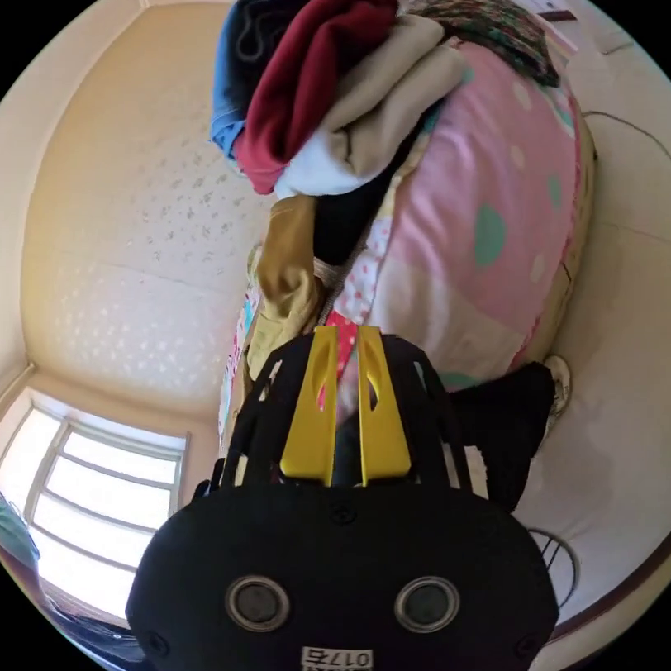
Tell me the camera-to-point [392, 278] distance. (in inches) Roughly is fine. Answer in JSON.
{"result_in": 8}
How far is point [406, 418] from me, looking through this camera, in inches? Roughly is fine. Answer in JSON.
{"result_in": 3}
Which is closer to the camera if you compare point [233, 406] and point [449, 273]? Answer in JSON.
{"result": "point [449, 273]"}
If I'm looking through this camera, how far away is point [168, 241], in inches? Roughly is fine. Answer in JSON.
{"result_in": 59}
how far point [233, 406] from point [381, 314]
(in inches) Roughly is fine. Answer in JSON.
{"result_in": 42}
